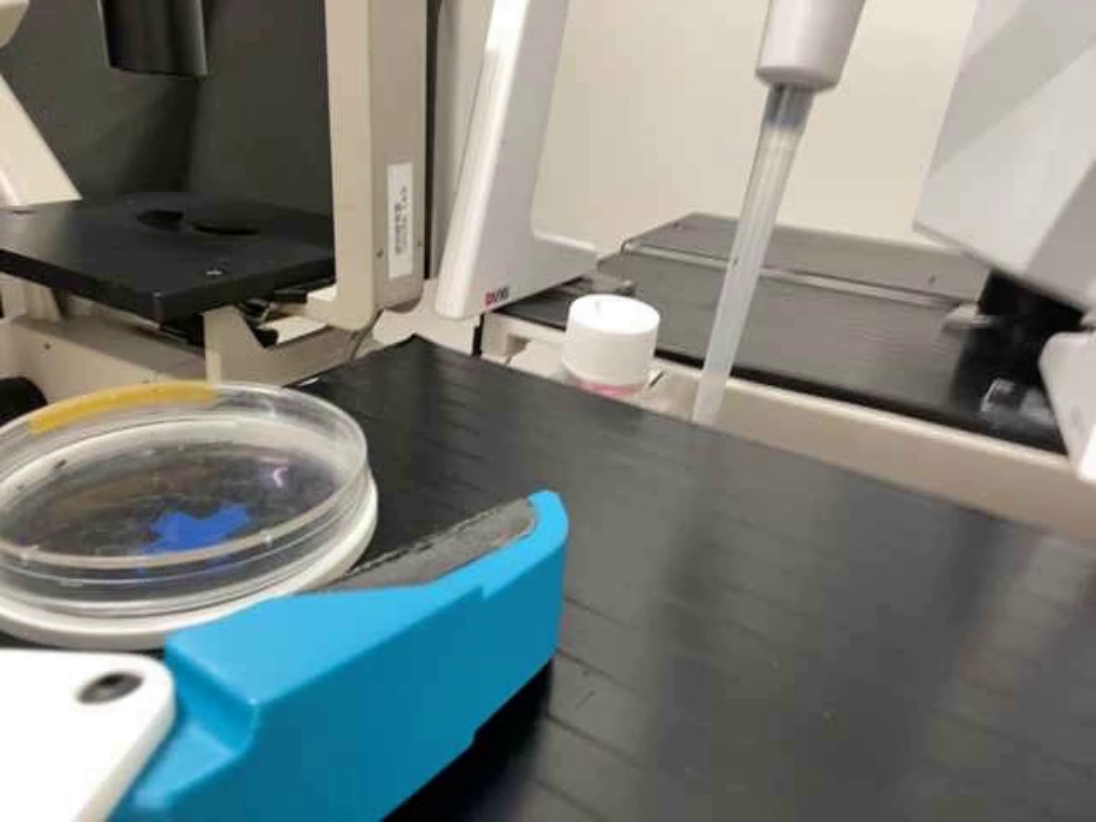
the white-capped bottle est. width	3.8 cm
camera-to-white-capped bottle distance	31.9 cm
